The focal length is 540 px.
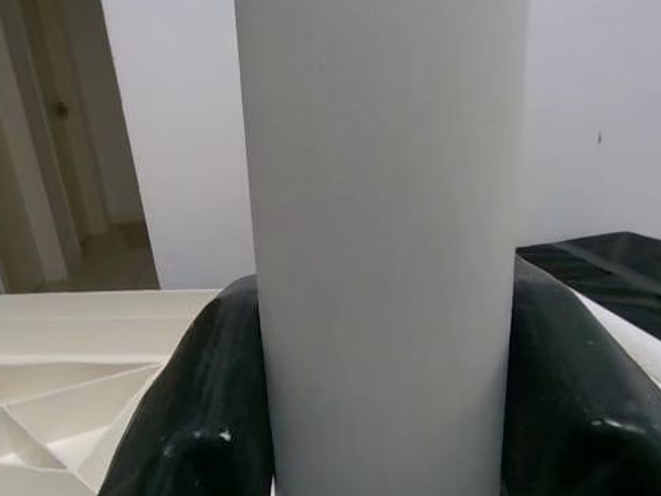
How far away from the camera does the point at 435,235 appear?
2.35 inches

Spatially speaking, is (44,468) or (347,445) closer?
(347,445)

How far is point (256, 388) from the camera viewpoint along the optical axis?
67 millimetres

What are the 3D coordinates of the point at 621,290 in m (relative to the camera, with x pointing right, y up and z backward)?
(0.260, -0.038, -0.486)

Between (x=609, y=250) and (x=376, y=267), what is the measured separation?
1.861 feet

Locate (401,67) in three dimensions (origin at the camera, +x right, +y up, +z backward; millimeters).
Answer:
(7, 19, -56)

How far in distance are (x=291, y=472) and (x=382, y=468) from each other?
0.014 metres

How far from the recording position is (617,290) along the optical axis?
1.595 feet

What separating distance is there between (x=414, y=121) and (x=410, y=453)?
0.129ft

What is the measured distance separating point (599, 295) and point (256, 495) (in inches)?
18.87

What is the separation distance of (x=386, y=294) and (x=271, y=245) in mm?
15

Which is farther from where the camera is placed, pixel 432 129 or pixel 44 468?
pixel 44 468

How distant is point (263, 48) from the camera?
61 millimetres

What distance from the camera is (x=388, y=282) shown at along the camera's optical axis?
6.0cm

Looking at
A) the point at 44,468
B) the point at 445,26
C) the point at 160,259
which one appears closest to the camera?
the point at 445,26

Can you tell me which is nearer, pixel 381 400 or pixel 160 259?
pixel 381 400

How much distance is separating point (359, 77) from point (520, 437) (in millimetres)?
46

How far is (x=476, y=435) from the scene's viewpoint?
0.067 metres

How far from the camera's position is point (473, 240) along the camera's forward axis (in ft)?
0.200

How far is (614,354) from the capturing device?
2.43 inches

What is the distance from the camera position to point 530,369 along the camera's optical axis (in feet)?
0.210

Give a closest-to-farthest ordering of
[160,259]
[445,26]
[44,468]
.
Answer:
[445,26] → [44,468] → [160,259]

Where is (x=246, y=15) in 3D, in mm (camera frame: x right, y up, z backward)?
(-10, 27, -62)
